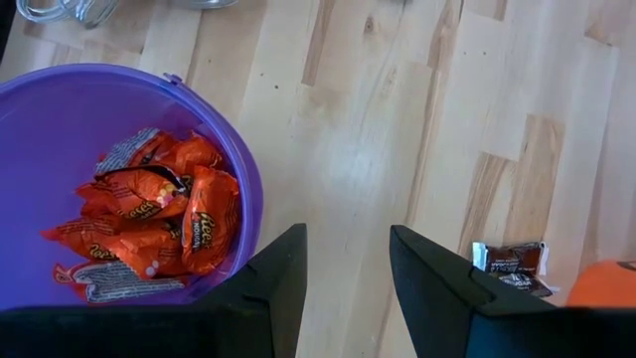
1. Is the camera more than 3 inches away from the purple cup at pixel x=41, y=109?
yes
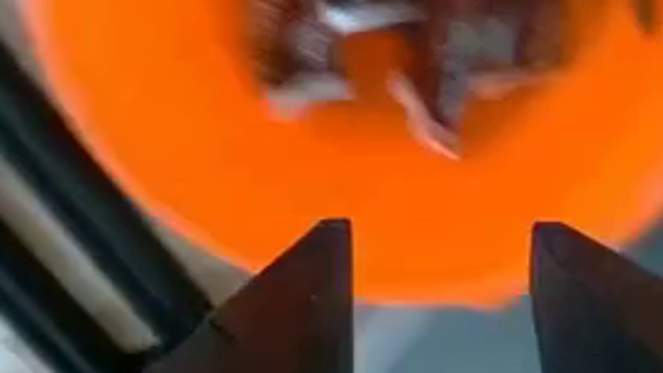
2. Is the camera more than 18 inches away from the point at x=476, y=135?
no
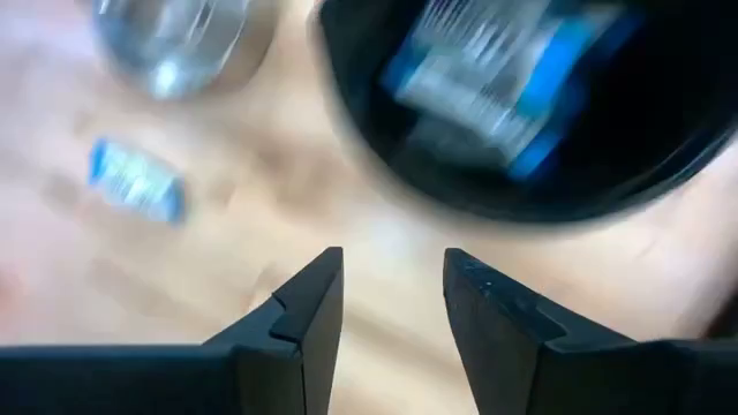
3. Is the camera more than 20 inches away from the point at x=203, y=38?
no
